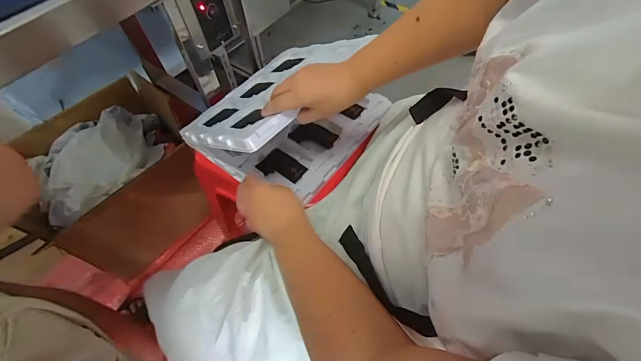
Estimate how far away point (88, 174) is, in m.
0.732
